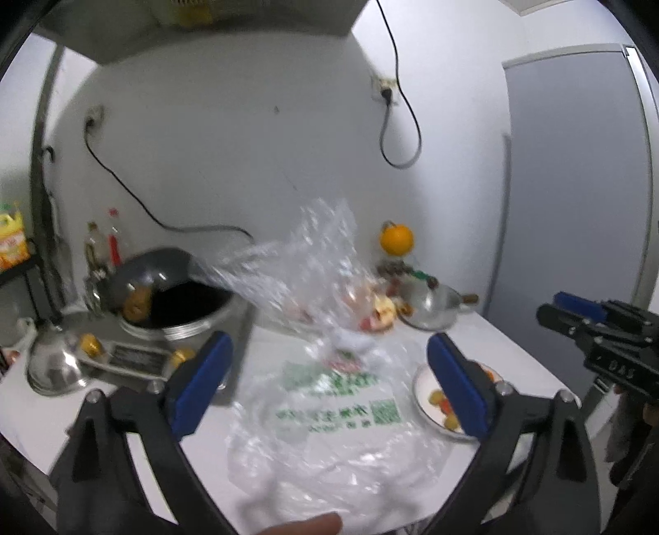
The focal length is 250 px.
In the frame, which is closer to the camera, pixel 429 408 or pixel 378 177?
pixel 429 408

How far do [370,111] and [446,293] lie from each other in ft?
1.876

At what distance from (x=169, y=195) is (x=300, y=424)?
2.275 ft

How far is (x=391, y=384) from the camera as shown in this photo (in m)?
0.388

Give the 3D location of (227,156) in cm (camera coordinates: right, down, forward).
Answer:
(-28.4, -31.4, 63.0)

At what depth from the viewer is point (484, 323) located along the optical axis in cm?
56.0

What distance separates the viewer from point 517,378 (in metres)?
0.356

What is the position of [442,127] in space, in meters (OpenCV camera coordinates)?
(0.397, -0.478, 0.708)

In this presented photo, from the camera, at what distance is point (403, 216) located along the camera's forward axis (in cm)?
78.4

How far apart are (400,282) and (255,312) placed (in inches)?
15.92

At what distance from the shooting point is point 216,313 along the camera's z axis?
1.395 ft

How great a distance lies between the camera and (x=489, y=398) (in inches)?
2.30

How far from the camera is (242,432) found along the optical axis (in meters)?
0.269

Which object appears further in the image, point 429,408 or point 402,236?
point 402,236

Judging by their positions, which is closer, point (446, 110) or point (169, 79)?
point (169, 79)

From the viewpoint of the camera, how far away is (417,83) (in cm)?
64.5

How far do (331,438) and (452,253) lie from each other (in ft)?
2.593

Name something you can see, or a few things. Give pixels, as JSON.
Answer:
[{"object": "steel lid", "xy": [54, 367]}]
